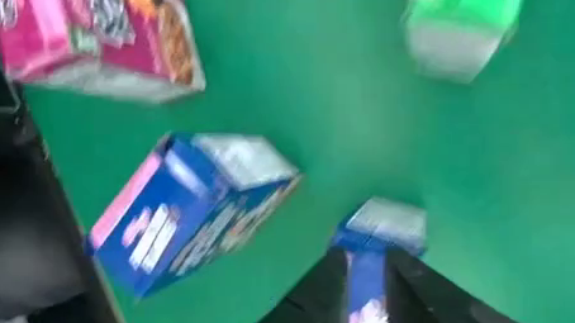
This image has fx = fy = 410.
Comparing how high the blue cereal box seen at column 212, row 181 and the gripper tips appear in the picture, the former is higher.
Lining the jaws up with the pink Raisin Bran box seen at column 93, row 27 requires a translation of 0.133 metres left and 0.064 metres up.
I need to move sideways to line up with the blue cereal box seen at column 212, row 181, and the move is 0.067 metres left.
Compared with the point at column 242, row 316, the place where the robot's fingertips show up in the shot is higher.
